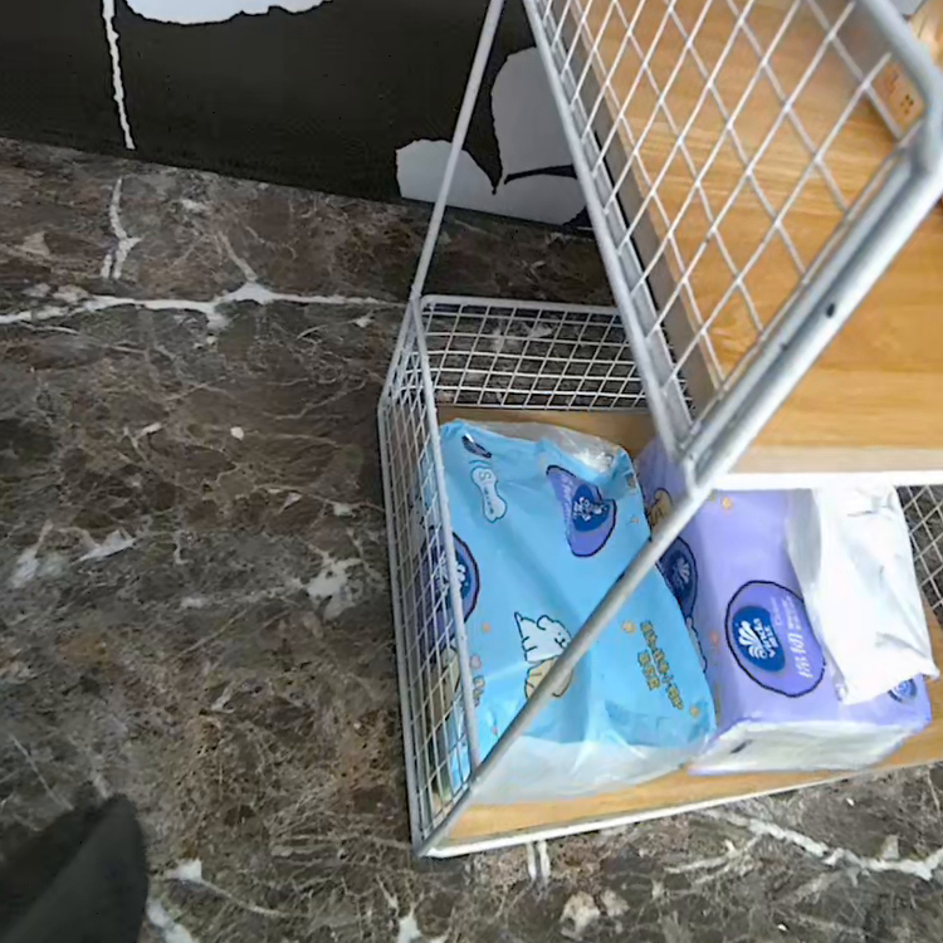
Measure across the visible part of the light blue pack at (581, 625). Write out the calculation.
Actual size ≈ 15.0 cm
Edges: (557, 428), (602, 790)
Size in the image = sqrt((602 - 557)^2 + (790 - 428)^2) = 365 px
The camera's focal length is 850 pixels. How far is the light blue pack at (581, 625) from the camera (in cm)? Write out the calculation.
Depth = focal length * actual size / size in the image = 850 * 15.0 / 365 = 34.9 cm
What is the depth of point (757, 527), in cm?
37.0
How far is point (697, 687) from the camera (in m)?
0.33
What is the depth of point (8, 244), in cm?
41.8
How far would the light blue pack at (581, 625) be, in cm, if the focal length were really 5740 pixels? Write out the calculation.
Depth = focal length * actual size / size in the image = 5740 * 15.0 / 365 = 235.9 cm
